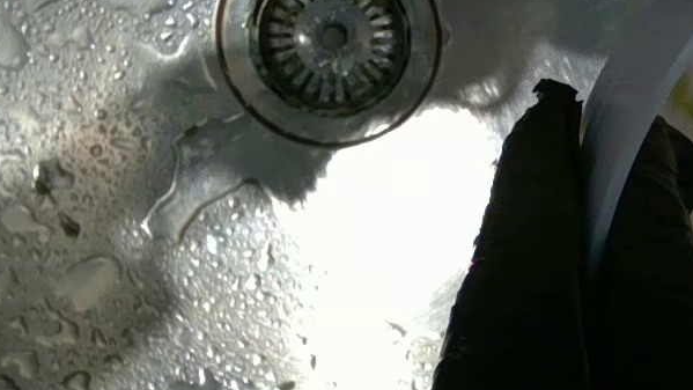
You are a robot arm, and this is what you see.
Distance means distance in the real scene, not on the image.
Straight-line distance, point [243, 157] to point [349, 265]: 9 cm.
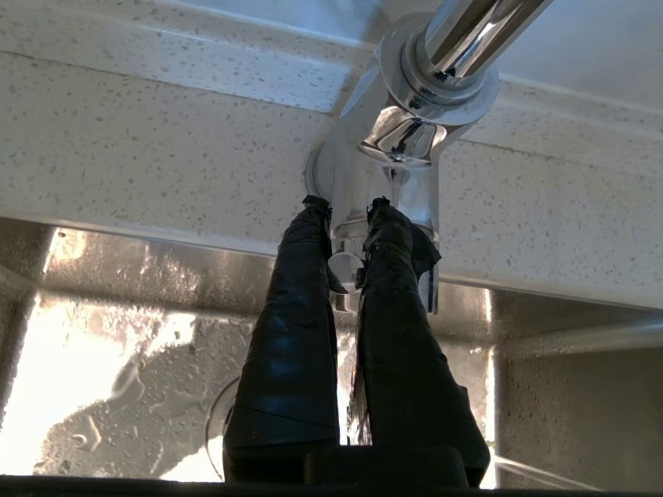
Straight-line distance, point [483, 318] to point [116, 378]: 33 cm.
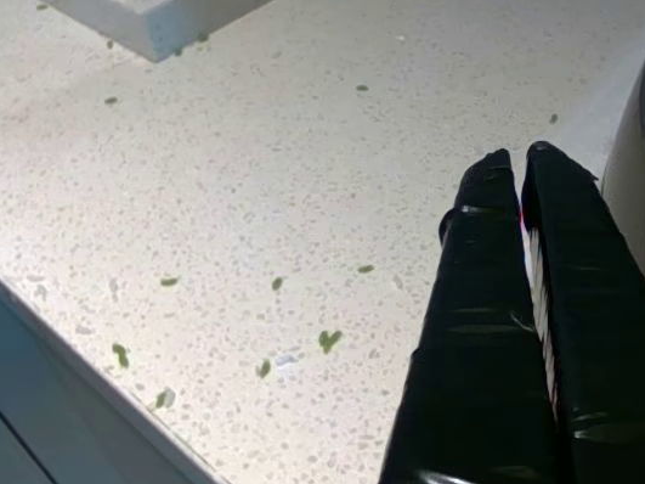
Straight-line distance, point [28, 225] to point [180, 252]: 10 cm.
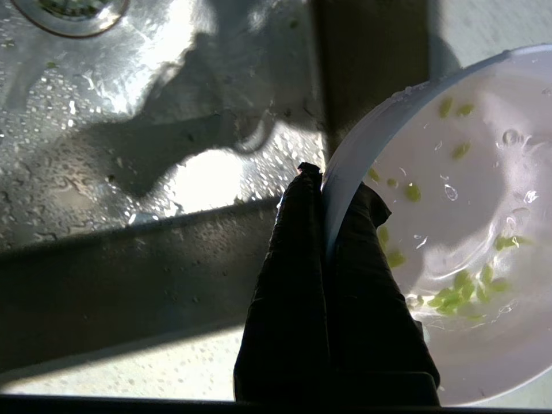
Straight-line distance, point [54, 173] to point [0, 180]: 6 cm.
